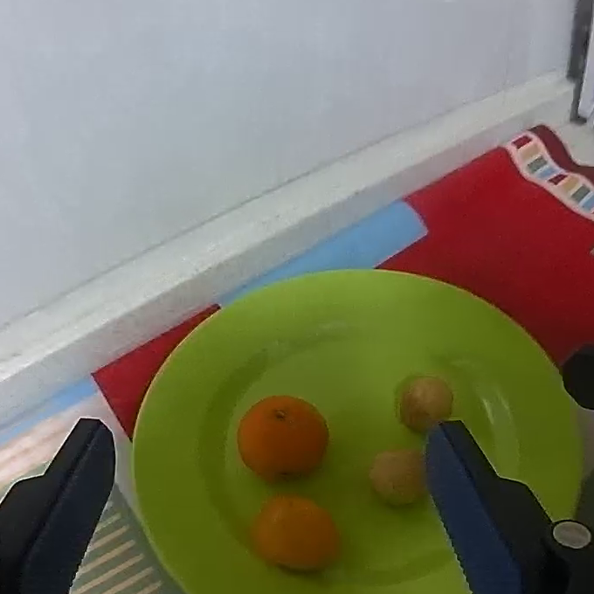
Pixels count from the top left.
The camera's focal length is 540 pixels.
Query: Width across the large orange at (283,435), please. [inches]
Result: About 1.6 in.
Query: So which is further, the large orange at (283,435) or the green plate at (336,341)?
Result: The green plate.
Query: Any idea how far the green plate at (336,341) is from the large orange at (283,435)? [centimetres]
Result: About 8.5 cm.
